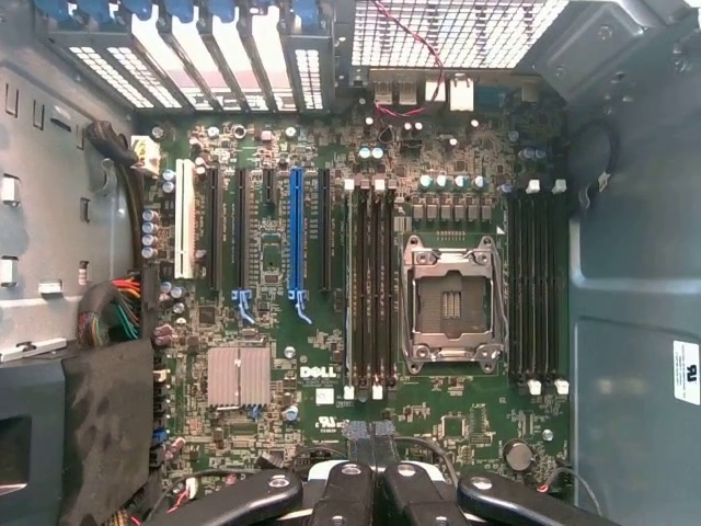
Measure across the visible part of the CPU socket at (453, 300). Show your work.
Physical size ≈ 8.4 cm
Edges: (453, 249), (453, 362)
Apparent size = 362 - 249 = 113 px
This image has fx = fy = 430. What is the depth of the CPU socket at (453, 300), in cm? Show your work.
Distance from the camera = focal length × physical size / apparent size = 430 × 8.4 / 113 = 32.0 cm
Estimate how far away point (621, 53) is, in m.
0.23
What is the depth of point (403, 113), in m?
0.33
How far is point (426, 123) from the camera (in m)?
0.33
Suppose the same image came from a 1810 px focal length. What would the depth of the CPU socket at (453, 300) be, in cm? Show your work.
Distance from the camera = focal length × physical size / apparent size = 1810 × 8.4 / 113 = 134.5 cm
